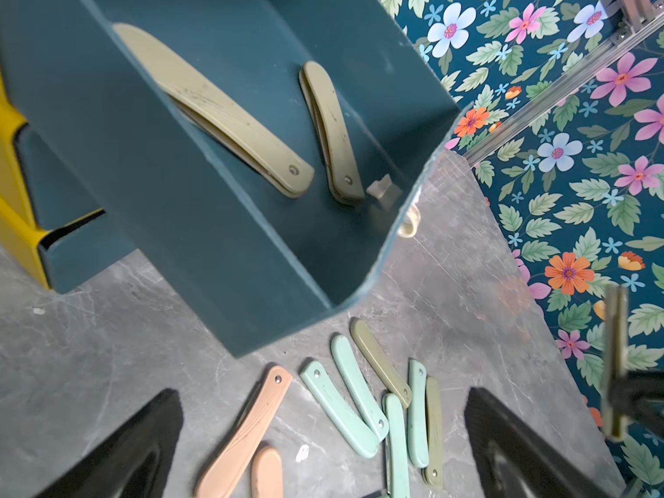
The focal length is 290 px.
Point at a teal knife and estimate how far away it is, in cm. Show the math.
Pixel: (359, 436)
Endpoints: (305, 366), (374, 455)
Apparent span = sqrt((374 - 305)^2 + (455 - 366)^2) = 113 px
Actual span: about 10.0 cm
Depth = focal length * actual span / apparent span = 290 * 10.0 / 113 = 25.7 cm
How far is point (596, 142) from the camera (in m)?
0.660
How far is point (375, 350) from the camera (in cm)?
32.7
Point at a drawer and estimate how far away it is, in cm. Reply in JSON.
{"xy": [269, 260], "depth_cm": 6.5}
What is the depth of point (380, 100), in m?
0.213
